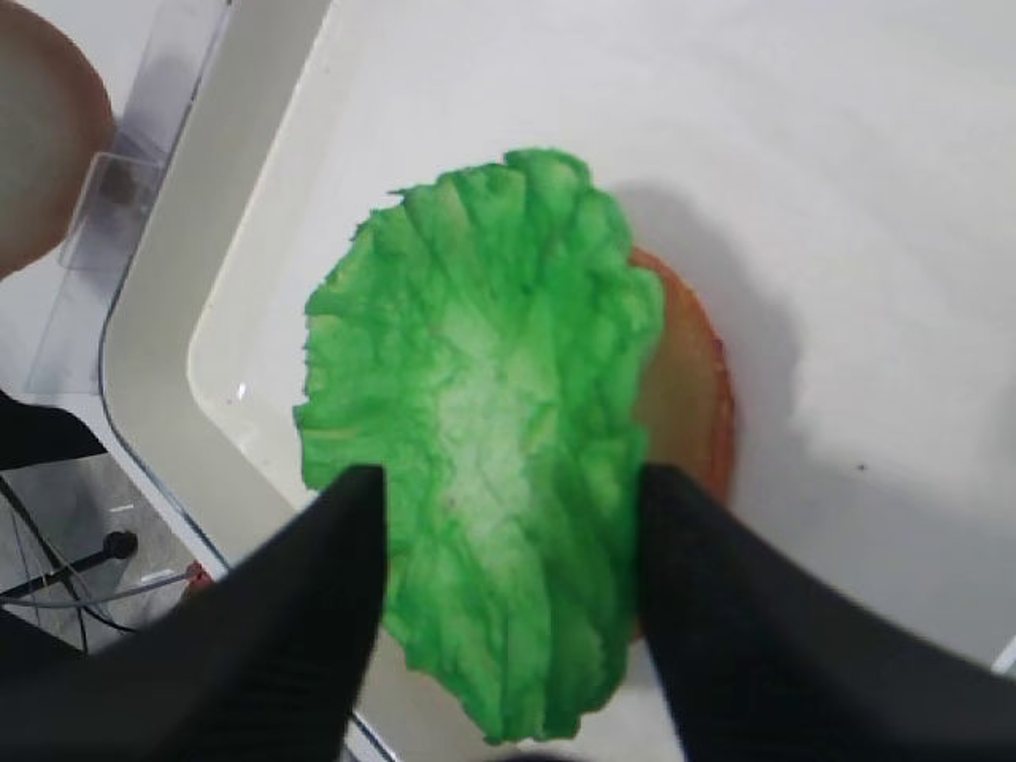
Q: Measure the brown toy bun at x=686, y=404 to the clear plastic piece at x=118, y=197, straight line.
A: 0.221 m
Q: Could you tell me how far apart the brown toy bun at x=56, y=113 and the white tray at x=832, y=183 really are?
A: 0.234 m
